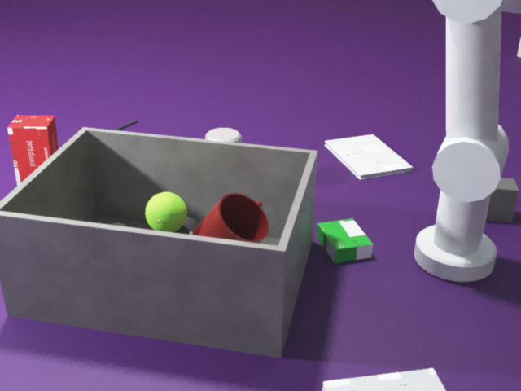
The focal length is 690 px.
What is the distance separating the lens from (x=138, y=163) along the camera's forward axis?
1.172 metres

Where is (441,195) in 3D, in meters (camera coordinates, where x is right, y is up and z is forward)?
(0.282, 0.001, 1.077)

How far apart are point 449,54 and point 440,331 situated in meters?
0.391

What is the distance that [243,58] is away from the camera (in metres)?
2.081

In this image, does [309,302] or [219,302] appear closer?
[219,302]

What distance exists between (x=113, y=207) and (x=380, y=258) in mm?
473

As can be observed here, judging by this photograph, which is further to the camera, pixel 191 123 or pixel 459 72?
pixel 191 123

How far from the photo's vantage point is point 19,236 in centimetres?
92.2

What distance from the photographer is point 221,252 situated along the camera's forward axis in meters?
0.867

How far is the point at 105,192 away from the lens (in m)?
1.214

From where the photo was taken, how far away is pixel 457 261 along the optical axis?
42.28 inches

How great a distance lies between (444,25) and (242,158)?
5.184ft

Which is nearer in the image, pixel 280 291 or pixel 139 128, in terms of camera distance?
pixel 280 291

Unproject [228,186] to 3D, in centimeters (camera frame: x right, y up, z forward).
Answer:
(-5.4, 1.4, 115.8)

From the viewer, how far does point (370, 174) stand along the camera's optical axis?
4.581 ft

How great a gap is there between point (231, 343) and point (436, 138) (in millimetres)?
844

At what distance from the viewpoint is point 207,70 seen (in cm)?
197.6
